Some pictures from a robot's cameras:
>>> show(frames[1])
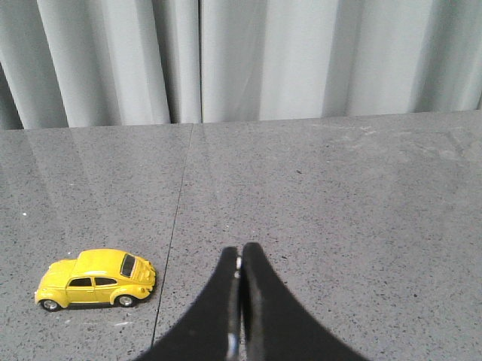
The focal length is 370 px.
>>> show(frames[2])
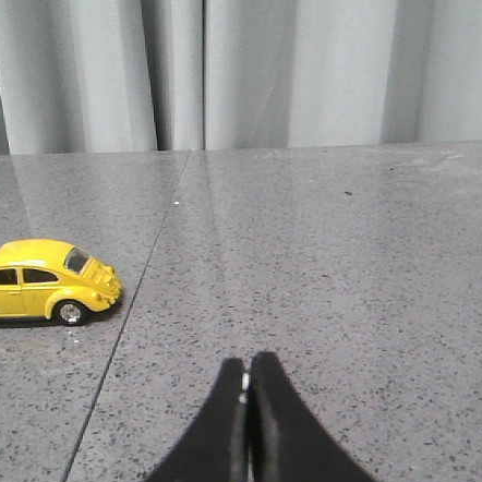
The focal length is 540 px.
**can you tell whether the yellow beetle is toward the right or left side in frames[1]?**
Left

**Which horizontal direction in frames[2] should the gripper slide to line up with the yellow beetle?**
Left

